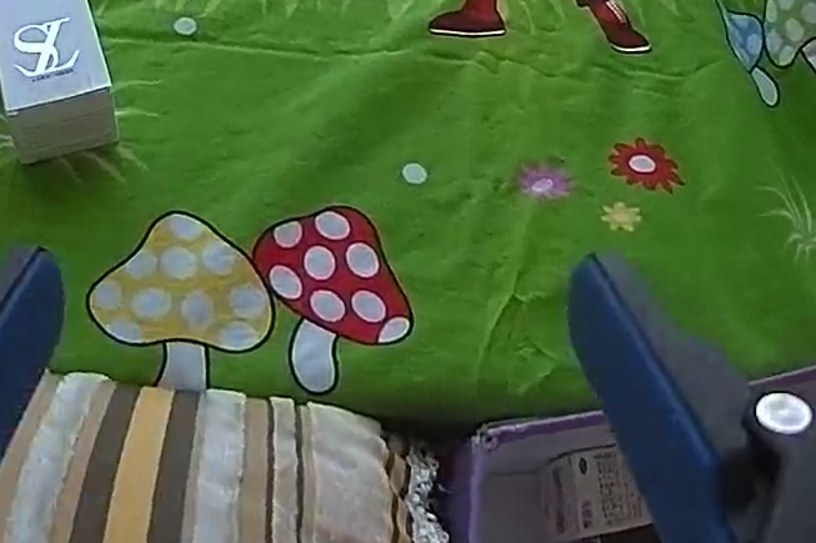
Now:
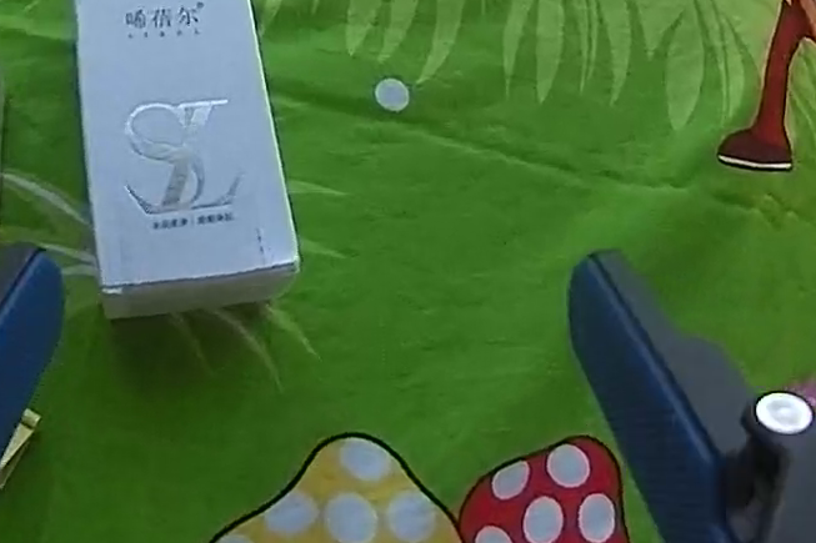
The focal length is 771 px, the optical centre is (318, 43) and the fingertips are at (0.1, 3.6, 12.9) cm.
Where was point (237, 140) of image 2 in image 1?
[76, 36]
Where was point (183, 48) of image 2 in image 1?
out of view
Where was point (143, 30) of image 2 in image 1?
out of view
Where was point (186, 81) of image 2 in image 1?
[47, 13]
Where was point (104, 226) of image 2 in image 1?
[10, 102]
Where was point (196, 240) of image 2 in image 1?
[53, 82]
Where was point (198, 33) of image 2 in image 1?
out of view
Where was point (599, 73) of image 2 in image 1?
out of view
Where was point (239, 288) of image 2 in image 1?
[85, 119]
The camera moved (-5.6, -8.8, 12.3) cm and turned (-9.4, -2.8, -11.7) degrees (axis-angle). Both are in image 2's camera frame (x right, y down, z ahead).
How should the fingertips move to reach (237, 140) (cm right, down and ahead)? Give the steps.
Same point in image 1: (76, 36)
Lens distortion: small
Without the rotation = (76, 36) rotated by (9.4, 2.8, 11.7) degrees = (132, -136)
Shift in y = -136 − 140 = -276 px
Pixels from centre = -136 − 43 = -179 px
Depth = (focal length × move down − pixels from centre × move ahead) / shift = (771 × (-8.8) − (-179) × 12.3) / (-276) = (-6784.8 − (-2201.7)) / (-276) = -4583.1 / (-276) = 16.6 cm
Right of the camera = (x − centre x) × depth / focal length = (237 − 318) × 16.6 / 771 = -1.7 cm
Down from the camera = (y − centre y) × depth / focal length = (140 − 43) × 16.6 / 771 = 2.1 cm
Offset = (right, down, depth) − fingertips = (-1.7, 2.1, 16.6) − (0.1, 3.6, 12.9) = (-1.8, -1.5, 3.7) cm
If I closed now, would that point be between the fingertips? no
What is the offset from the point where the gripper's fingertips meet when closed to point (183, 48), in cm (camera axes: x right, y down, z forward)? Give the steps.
Same point in image 1: out of view, so can't triangulate
Depth ≈ 17.1 cm
Right of the camera = (x − centre x) × depth / focal length = (183 − 318) × 17.1 / 771 = -3.0 cm
Down from the camera = (y − centre y) × depth / focal length = (48 − 43) × 17.1 / 771 = 0.1 cm
Offset = (right, down, depth) − fingertips = (-3.0, 0.1, 17.1) − (0.1, 3.6, 12.9) = (-3.1, -3.5, 4.2) cm
If I closed now, would that point be between the fingertips? no
